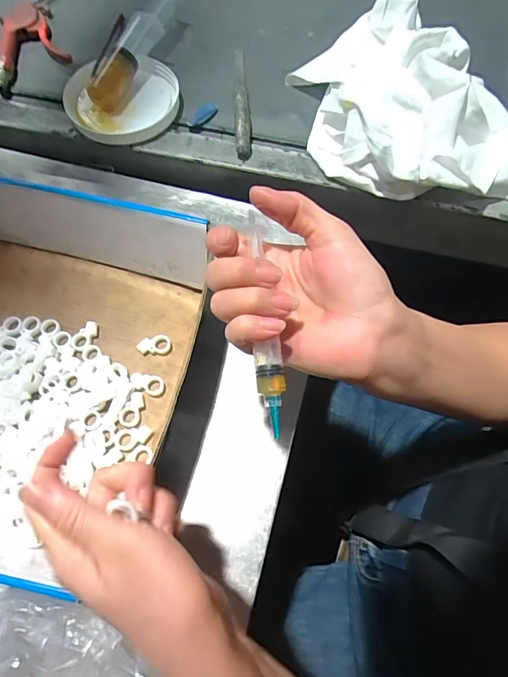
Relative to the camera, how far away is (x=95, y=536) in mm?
194

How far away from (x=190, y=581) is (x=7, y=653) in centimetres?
18.0

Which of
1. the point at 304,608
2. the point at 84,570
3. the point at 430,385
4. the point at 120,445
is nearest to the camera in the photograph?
the point at 84,570

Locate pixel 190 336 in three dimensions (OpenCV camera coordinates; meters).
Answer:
(-0.061, -0.001, 0.411)

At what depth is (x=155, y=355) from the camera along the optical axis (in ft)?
1.31

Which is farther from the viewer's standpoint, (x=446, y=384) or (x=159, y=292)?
(x=159, y=292)

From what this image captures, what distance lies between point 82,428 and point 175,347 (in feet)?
0.35

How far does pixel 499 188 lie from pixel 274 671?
0.46 meters

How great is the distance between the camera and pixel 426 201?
1.477 ft

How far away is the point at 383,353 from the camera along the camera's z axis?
24.1cm

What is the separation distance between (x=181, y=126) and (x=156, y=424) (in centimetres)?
34.5

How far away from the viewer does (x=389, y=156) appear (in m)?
0.41

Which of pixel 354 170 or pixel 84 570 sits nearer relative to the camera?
pixel 84 570

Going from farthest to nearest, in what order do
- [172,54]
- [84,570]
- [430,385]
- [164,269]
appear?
[172,54] > [164,269] > [430,385] > [84,570]

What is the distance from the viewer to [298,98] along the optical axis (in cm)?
52.6

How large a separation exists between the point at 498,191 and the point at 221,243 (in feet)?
1.16

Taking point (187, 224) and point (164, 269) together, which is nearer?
point (187, 224)

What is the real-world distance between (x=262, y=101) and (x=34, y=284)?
342mm

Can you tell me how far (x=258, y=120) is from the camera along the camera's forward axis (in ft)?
1.65

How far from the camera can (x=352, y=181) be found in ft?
1.47

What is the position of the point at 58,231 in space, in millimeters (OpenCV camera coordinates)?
(-190, -104, 414)

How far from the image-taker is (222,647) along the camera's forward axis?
187mm

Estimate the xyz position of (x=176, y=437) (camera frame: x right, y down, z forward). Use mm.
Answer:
(-68, 88, 376)
